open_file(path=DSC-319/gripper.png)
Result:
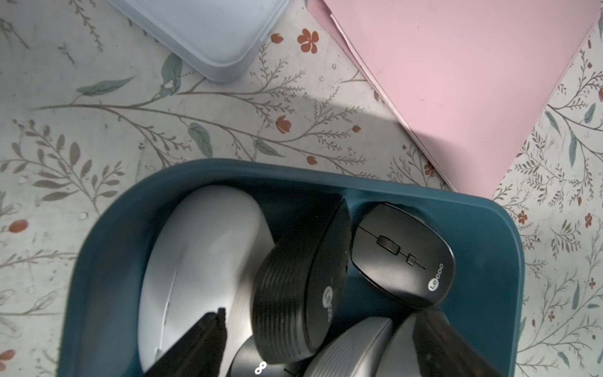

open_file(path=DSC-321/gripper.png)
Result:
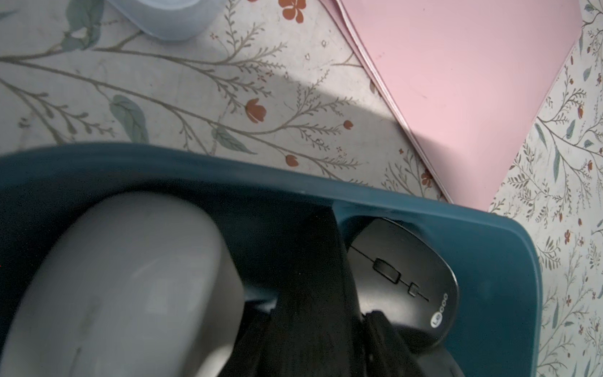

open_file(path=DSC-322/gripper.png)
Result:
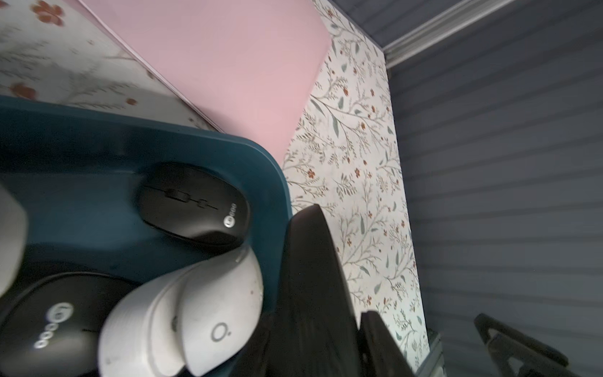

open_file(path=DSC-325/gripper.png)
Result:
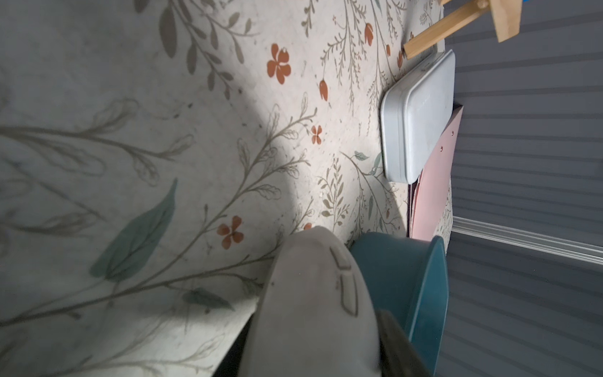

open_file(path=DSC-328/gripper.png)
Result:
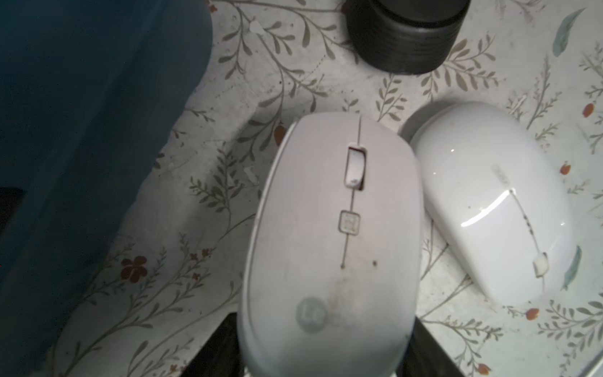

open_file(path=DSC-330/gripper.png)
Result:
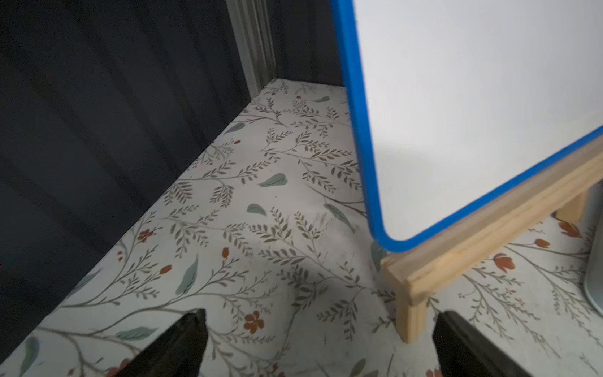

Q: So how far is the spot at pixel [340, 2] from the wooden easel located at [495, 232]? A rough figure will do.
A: 118 mm.
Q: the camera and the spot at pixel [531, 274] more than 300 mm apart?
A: Nope.
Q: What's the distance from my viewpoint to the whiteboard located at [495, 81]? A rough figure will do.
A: 102 mm.
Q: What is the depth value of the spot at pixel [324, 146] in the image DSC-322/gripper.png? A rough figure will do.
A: 386 mm.
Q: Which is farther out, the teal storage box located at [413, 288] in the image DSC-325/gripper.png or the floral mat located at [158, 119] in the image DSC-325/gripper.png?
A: The teal storage box.
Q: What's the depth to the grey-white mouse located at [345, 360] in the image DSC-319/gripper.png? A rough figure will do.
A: 139 mm.
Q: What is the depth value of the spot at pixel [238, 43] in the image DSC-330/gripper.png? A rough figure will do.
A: 408 mm.
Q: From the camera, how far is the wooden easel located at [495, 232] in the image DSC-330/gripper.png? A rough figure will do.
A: 113 mm.
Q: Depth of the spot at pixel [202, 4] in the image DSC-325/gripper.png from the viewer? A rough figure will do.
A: 89 mm.
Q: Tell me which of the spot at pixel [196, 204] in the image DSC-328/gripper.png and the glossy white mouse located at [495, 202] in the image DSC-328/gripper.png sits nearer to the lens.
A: The glossy white mouse located at [495, 202] in the image DSC-328/gripper.png.
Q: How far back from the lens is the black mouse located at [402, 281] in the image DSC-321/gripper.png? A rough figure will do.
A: 133 mm.
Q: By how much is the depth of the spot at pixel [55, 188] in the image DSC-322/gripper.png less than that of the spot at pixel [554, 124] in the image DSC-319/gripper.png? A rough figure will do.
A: 85 mm.
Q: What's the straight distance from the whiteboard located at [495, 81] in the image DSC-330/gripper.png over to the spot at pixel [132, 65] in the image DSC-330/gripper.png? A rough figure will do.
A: 322 mm.
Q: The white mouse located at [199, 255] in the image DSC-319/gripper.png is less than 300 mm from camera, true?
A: Yep.
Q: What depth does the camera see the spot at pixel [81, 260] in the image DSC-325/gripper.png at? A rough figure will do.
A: 75 mm.
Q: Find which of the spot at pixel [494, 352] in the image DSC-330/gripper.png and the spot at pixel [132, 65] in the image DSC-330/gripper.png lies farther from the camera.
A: The spot at pixel [132, 65] in the image DSC-330/gripper.png.
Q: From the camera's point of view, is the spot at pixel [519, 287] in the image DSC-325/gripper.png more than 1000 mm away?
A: Nope.
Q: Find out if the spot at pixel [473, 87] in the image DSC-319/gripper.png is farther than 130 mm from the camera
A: Yep.
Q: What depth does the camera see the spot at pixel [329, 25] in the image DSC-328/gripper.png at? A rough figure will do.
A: 130 mm.
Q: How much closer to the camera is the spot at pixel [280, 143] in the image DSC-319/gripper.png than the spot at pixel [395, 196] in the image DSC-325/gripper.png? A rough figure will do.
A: 116 mm.
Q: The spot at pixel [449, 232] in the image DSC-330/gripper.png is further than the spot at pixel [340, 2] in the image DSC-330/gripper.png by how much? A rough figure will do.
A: 47 mm.
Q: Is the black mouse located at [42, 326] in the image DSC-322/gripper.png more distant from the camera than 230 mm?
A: Nope.
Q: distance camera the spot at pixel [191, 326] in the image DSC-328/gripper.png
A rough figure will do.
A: 135 mm.
